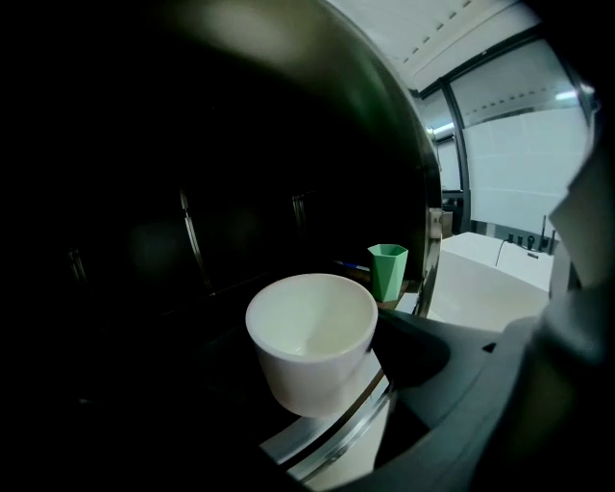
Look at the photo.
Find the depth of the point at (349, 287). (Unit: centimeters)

9.7

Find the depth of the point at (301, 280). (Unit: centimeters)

10.1

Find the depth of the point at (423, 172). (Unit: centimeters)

21.1

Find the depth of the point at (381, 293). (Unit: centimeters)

23.4

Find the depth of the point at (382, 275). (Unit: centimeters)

22.5

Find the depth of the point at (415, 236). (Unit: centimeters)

26.2

